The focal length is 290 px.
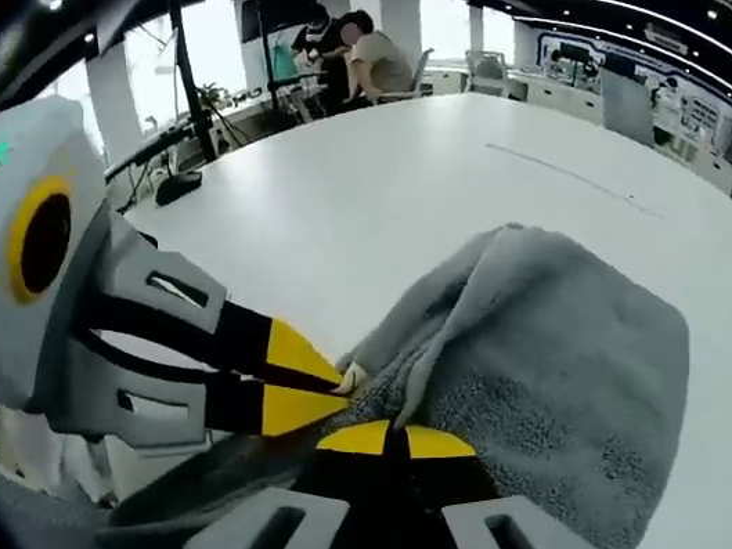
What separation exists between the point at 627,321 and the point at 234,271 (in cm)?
29.0

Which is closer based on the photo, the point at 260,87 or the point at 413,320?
the point at 413,320

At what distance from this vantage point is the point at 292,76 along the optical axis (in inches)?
53.72

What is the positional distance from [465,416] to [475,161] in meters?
0.337

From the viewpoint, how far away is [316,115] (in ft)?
6.270

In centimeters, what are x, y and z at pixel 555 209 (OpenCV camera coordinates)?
(18.9, -6.8, 24.4)

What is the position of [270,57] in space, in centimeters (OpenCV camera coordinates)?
(-57.7, -124.7, 127.0)

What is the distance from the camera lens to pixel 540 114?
2.110ft

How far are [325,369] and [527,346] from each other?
0.100 metres

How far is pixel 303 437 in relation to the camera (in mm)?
115

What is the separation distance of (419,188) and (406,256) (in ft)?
0.384

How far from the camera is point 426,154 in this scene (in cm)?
37.9

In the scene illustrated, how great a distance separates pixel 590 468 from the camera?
77 millimetres

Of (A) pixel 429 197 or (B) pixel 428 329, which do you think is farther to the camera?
(A) pixel 429 197

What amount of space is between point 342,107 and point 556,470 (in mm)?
2223

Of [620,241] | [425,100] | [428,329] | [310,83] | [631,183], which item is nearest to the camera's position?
[428,329]

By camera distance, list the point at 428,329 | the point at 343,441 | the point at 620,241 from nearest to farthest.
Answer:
the point at 343,441 < the point at 428,329 < the point at 620,241

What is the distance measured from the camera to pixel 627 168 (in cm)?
34.3

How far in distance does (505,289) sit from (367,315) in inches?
3.24

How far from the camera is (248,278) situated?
0.219 m

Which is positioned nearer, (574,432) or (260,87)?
(574,432)

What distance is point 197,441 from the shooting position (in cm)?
7.9

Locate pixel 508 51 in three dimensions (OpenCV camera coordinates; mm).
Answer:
(2738, -4605, 4109)
